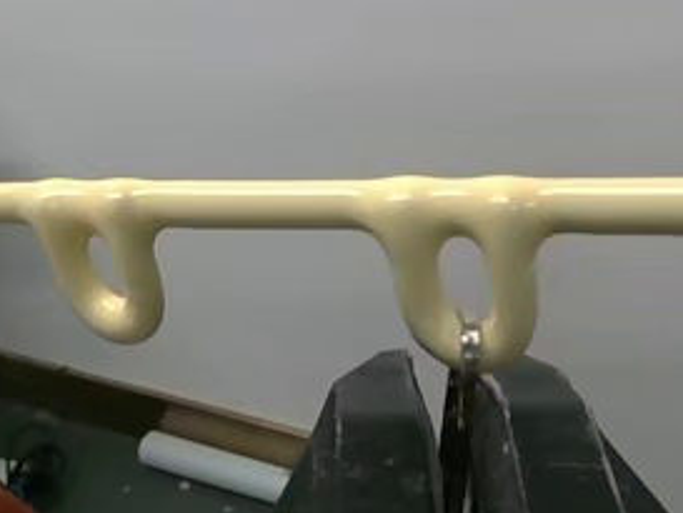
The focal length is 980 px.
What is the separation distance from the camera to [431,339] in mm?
98

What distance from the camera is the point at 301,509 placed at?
0.073 m

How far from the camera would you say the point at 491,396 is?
87 mm

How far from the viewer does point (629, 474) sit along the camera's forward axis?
75 millimetres

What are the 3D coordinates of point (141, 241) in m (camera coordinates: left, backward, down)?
(0.022, -0.106, -0.002)

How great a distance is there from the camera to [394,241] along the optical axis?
0.321 ft

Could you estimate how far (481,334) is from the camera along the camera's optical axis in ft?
0.315

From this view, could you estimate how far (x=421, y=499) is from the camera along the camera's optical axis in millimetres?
71

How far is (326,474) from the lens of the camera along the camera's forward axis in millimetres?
75

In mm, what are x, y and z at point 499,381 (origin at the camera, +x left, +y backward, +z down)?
(-14, -89, 11)

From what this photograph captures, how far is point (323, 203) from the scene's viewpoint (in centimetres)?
10.0
